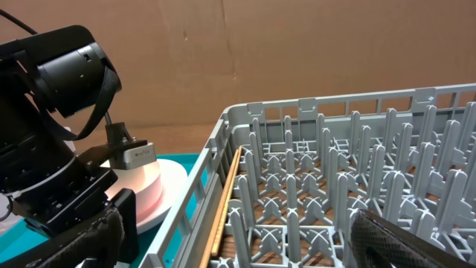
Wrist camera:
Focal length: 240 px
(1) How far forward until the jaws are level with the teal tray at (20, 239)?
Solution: 18.9 centimeters
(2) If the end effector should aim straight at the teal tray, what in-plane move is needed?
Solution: left 32.8 centimeters, down 22.6 centimeters
